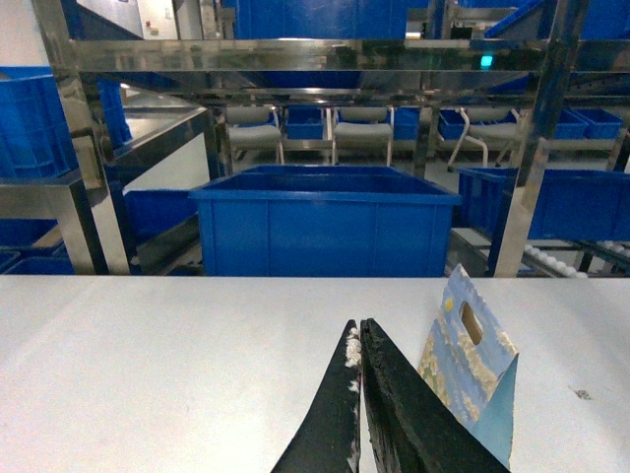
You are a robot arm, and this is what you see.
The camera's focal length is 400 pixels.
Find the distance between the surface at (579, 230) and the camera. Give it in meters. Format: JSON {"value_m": 1.054}
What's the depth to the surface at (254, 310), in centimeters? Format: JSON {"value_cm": 57.5}
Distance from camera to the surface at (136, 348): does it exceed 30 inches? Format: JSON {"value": false}
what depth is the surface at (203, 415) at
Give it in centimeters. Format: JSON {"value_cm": 41.1}
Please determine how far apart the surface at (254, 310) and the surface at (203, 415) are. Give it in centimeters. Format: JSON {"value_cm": 18.5}
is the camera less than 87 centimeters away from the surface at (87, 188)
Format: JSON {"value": true}
